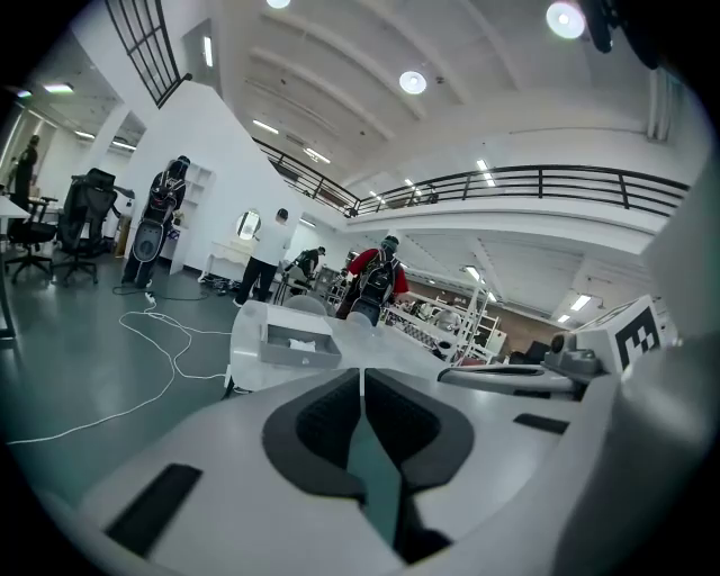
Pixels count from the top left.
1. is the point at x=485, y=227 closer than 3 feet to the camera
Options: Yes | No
No
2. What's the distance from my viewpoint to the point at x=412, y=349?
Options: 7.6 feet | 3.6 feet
3.6 feet
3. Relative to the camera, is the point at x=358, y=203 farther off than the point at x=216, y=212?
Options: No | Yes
Yes
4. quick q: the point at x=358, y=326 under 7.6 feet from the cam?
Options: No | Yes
Yes
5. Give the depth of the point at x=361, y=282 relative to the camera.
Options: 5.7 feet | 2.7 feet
5.7 feet
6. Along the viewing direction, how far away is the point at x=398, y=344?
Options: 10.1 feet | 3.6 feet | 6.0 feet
3.6 feet
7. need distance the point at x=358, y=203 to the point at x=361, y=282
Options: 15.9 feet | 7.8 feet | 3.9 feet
15.9 feet
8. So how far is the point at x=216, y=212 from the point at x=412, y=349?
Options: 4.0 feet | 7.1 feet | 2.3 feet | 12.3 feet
12.3 feet
